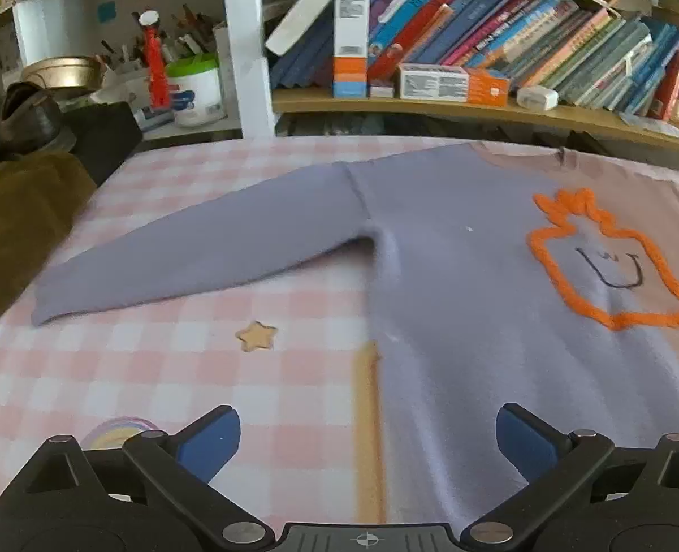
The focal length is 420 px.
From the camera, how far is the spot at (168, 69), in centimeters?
53.6 centimeters
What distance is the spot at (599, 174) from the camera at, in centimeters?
42.1 centimeters
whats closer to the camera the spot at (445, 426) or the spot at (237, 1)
The spot at (445, 426)
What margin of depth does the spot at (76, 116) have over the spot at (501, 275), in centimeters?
20.0 centimeters
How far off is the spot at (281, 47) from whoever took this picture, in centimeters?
43.8 centimeters
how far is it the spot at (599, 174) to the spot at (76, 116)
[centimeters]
69.5 centimeters
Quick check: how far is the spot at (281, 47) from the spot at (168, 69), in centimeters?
21.3 centimeters
